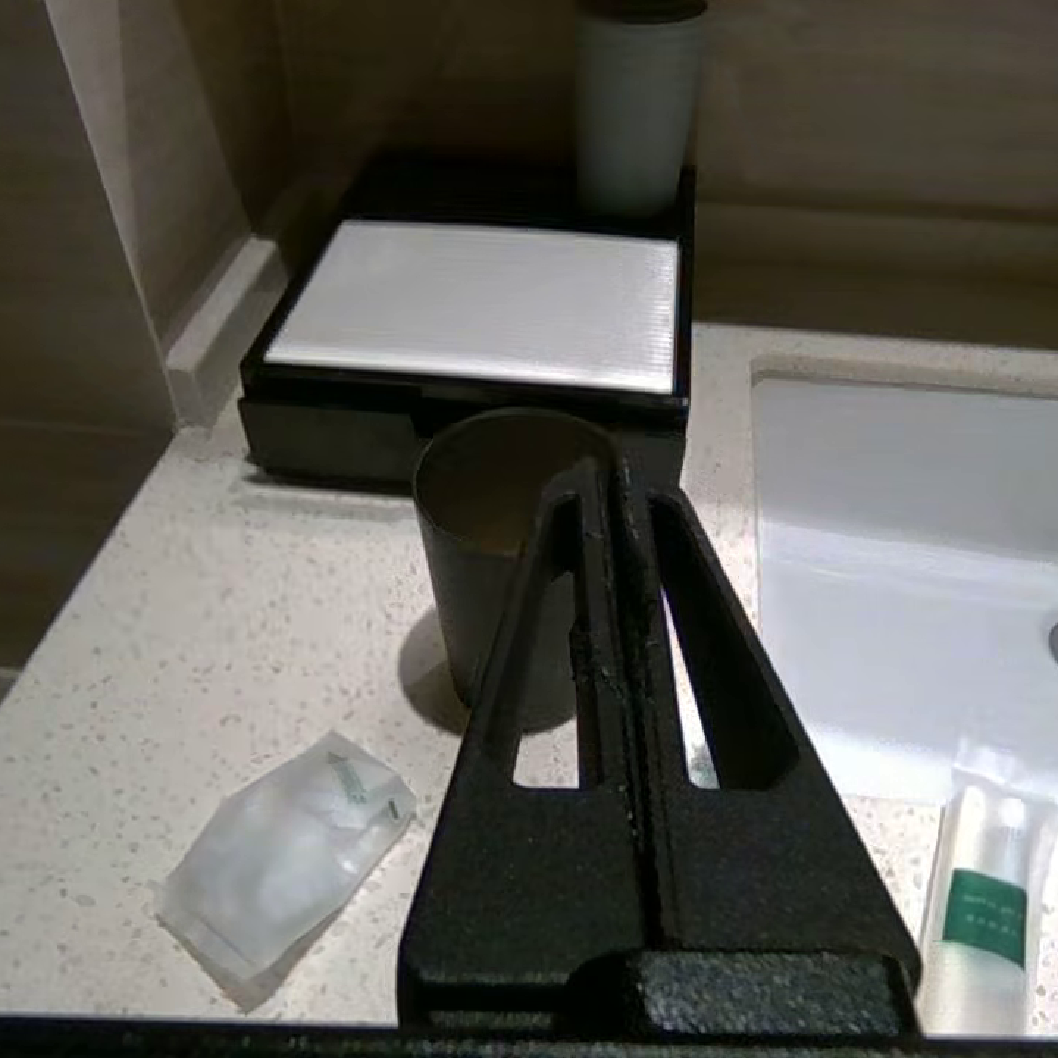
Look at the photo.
From the viewpoint of someone standing in front of the camera but facing away from the lens, on which side, left or right, does the packet at (982,911) sit relative to the pouch?
A: right
B: left
Answer:
A
Suppose the picture is reflected across a vertical line. Would the packet at (982,911) then sit to the left or right of the pouch?
A: left
B: right
Answer:
A
